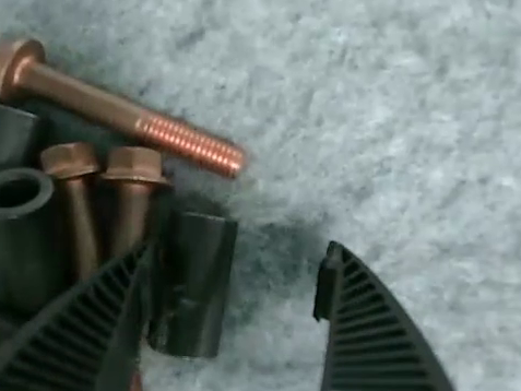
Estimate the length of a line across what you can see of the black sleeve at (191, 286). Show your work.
True size ≈ 3.5 cm
Edge pixels: (181, 356), (202, 214)
Apparent size = sqrt((202 - 181)^2 + (356 - 214)^2) = 144 px
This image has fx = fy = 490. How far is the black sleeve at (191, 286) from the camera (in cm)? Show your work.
Depth = focal length * true size / apparent size = 490 * 3.5 / 144 = 11.9 cm
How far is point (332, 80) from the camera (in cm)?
13.3
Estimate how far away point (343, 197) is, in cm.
12.8
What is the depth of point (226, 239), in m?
0.12
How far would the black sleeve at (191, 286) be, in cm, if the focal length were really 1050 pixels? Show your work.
Depth = focal length * true size / apparent size = 1050 * 3.5 / 144 = 25.5 cm
